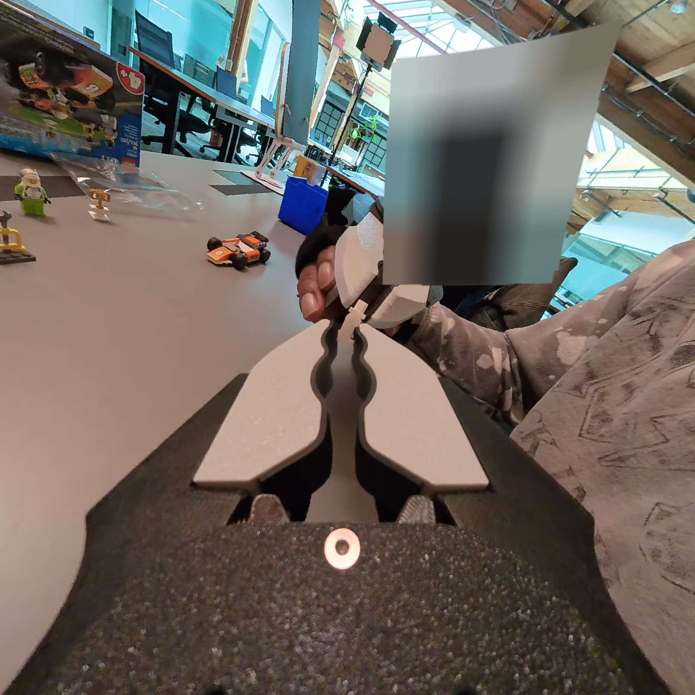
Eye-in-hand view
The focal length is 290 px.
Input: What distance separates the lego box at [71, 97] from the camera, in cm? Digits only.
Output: 37.8
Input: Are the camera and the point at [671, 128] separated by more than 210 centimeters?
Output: Yes
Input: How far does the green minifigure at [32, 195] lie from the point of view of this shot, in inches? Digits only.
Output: 11.4
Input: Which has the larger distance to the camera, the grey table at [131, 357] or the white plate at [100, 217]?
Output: white plate
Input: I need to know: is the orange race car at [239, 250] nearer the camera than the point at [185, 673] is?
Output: No
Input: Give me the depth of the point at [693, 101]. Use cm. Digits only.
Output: 353.3
